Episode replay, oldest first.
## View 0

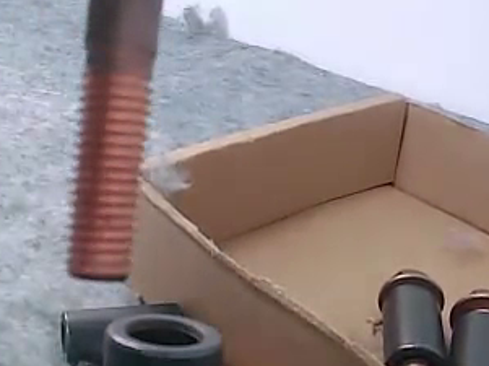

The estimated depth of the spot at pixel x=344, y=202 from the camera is 12.6 inches.
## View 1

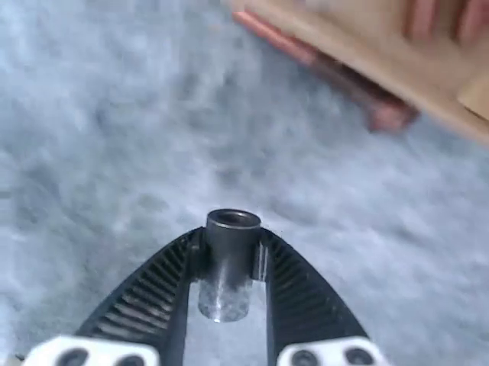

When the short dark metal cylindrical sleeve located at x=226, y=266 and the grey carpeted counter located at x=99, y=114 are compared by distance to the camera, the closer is the short dark metal cylindrical sleeve.
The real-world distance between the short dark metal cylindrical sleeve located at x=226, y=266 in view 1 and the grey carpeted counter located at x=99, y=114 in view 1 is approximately 3.2 inches.
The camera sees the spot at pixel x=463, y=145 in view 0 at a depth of 12.6 inches.
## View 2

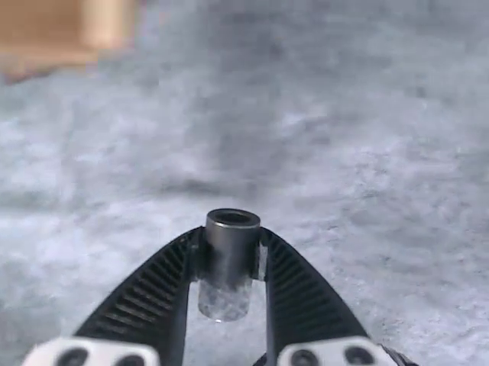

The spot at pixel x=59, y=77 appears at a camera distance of 4.4 inches.
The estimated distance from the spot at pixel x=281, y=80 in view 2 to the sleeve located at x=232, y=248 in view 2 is 2.3 inches.
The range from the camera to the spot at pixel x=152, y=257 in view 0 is 9.1 inches.
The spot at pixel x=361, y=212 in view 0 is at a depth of 12.4 inches.
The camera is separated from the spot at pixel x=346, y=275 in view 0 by 10.7 inches.
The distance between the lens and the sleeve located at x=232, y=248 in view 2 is 4.3 inches.
